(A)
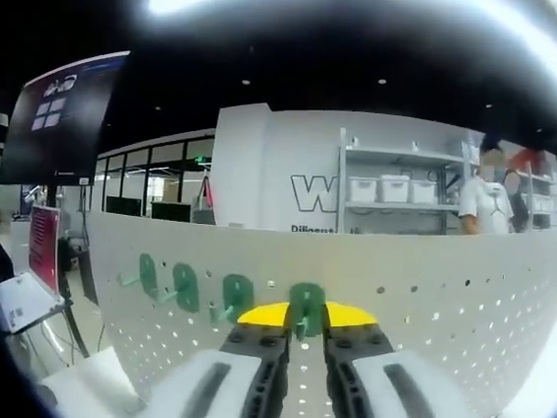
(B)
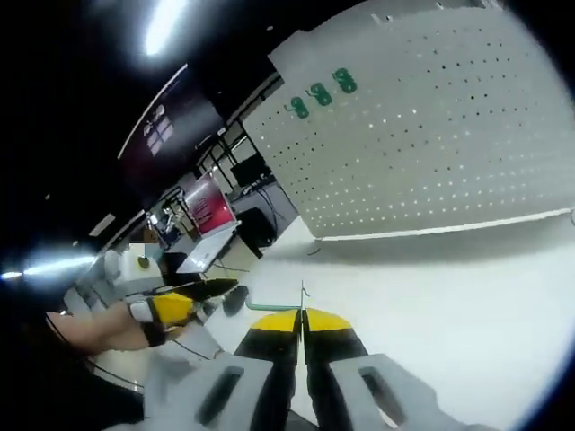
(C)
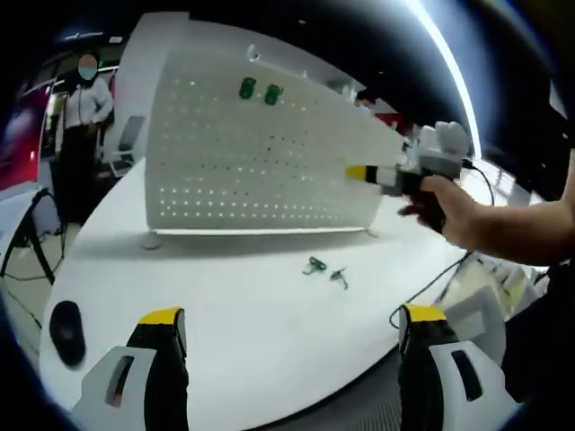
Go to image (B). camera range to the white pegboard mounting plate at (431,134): 211 millimeters
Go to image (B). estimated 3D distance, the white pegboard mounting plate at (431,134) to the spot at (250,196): 2556 millimeters
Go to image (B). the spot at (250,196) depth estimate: 2602 millimeters
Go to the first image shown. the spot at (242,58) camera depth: 1900 millimeters
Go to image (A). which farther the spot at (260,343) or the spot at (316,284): the spot at (316,284)
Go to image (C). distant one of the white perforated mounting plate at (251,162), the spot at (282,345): the white perforated mounting plate at (251,162)
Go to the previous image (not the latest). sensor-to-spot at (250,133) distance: 411 millimeters
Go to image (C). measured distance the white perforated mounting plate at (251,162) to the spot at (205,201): 125 millimeters
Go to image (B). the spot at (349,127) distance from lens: 284 millimeters
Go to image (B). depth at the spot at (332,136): 312 millimeters
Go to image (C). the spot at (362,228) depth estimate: 682 millimeters
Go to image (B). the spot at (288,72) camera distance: 2290 millimeters
